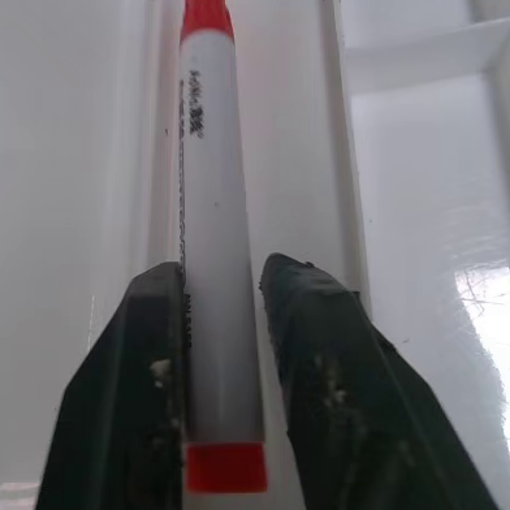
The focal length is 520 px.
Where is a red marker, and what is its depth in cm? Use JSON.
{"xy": [225, 453], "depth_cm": 8.6}
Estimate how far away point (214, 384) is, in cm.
8.9
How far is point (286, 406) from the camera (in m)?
0.076
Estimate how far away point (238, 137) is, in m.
0.114
